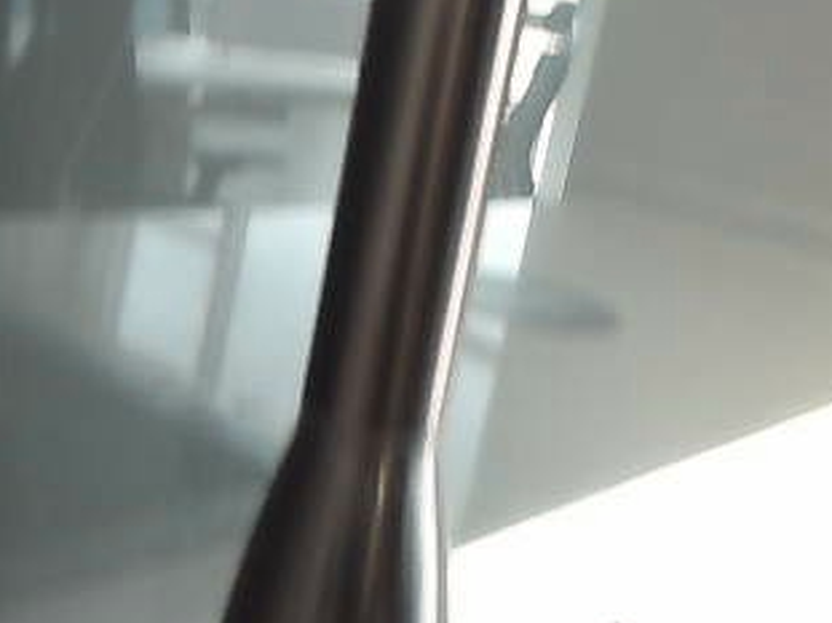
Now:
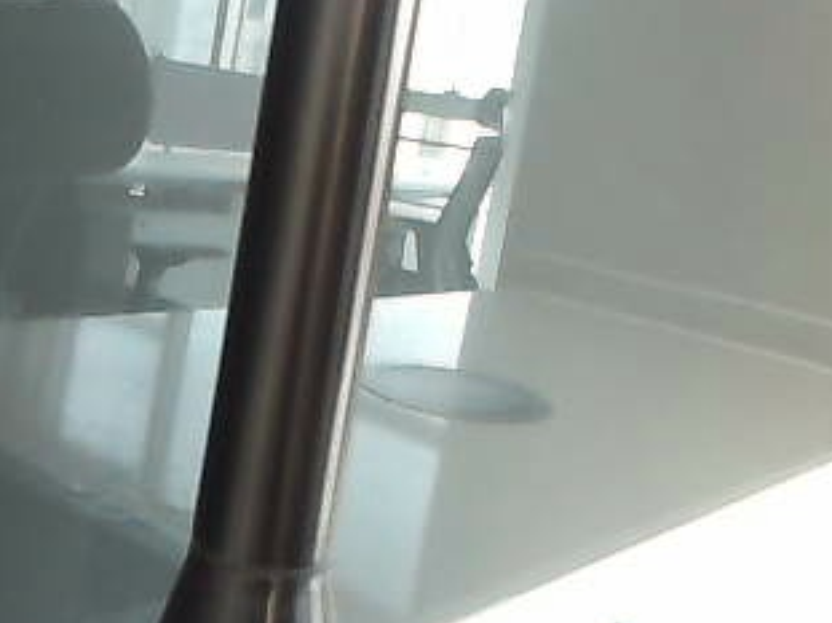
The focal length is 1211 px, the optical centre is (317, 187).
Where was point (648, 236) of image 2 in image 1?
[723, 145]
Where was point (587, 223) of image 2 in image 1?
[659, 131]
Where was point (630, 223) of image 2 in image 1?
[704, 131]
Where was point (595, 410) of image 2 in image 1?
[663, 320]
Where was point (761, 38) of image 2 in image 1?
out of view
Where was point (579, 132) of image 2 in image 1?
[653, 37]
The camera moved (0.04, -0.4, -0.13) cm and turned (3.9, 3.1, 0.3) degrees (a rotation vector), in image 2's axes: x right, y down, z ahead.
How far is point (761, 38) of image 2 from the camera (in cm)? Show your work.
Same point in image 1: out of view, so can't triangulate
Depth ≈ 55.1 cm
